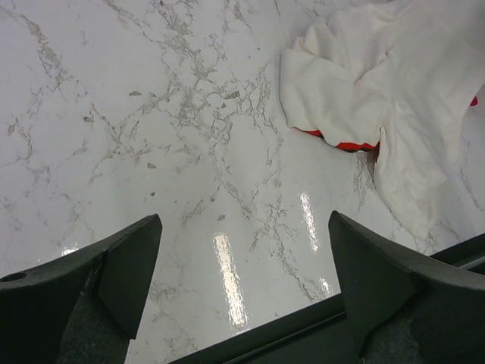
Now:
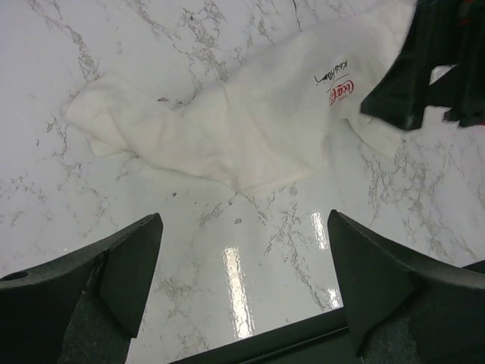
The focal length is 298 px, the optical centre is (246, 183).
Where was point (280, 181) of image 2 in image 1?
[263, 174]
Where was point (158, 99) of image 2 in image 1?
[130, 93]
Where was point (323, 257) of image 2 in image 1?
[309, 248]
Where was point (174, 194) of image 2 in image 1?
[153, 194]
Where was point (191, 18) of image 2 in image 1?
[161, 3]
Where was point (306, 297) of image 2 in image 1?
[294, 290]
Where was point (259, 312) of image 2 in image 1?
[247, 309]
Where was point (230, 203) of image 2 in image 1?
[212, 199]
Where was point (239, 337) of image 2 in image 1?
[229, 335]
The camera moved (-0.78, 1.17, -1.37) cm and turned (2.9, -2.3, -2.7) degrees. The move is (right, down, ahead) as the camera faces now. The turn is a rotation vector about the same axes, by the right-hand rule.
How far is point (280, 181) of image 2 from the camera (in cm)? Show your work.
Match in image 1: (263, 174)
Lens distortion: small
With the camera's turn undone = (263, 174) rotated by (-2.9, 2.3, 2.7) degrees = (275, 190)
Shift in y = 190 - 181 = 9 px, too small to triangulate
Depth by eye ≈ 41.3 cm
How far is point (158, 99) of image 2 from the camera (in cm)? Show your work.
Match in image 1: (130, 93)
Lens distortion: small
With the camera's turn undone = (130, 93) rotated by (-2.9, 2.3, 2.7) degrees = (149, 105)
Shift in x = 149 - 158 = -9 px, too small to triangulate
Depth by eye ≈ 38.0 cm
